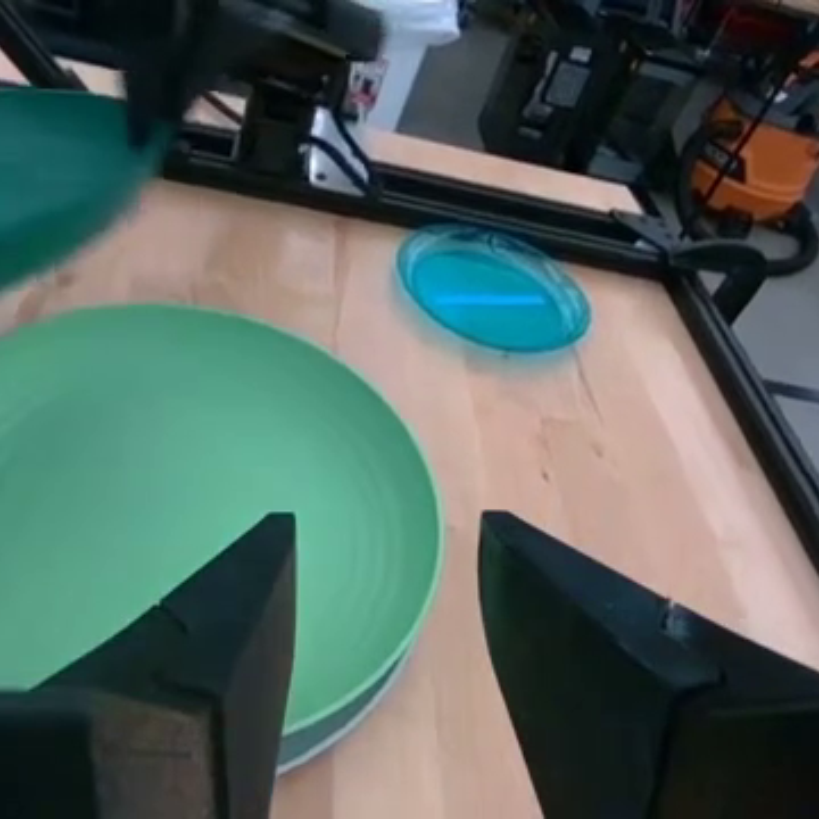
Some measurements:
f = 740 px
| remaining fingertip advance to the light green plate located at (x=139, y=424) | 27 cm. |
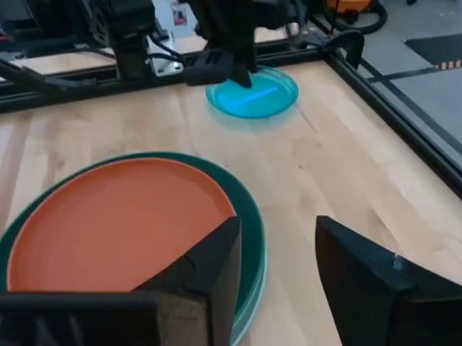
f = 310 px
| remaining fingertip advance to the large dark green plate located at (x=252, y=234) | 16 cm. |
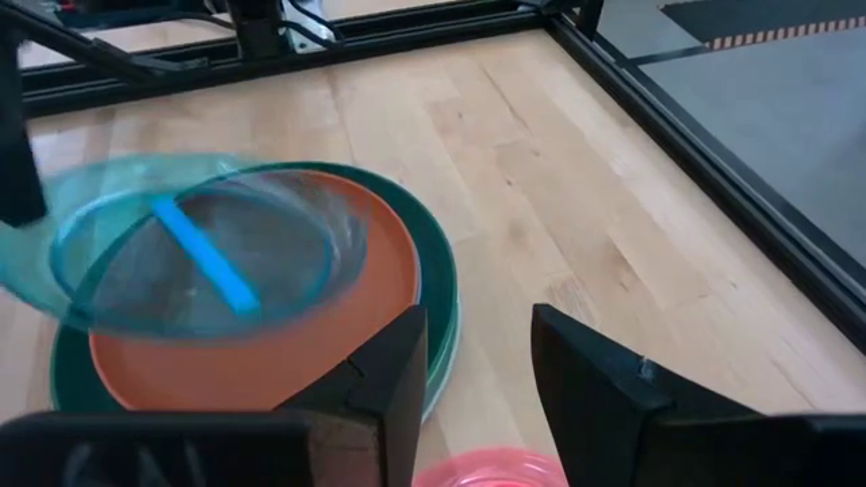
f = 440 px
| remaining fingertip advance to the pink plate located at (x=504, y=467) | 11 cm. |
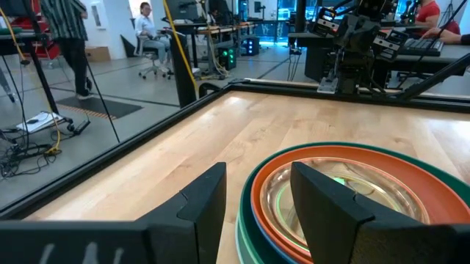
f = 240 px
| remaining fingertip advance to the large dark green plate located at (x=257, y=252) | 6 cm. |
